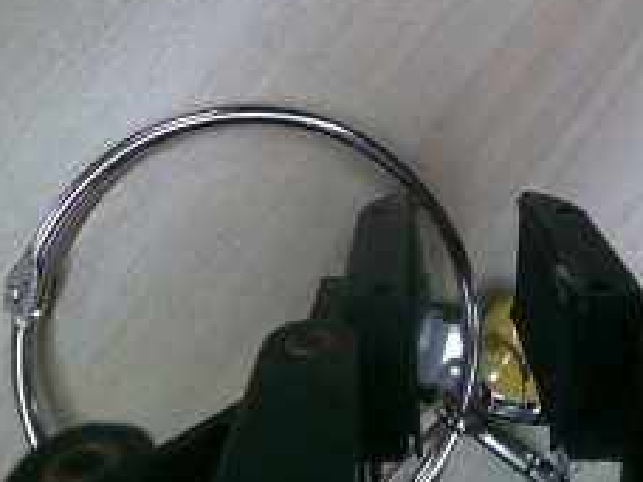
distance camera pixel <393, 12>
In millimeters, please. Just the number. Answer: 113
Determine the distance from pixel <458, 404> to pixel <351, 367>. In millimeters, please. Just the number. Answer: 53
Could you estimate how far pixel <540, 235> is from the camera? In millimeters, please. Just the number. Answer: 85
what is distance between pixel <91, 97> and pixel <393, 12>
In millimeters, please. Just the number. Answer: 57
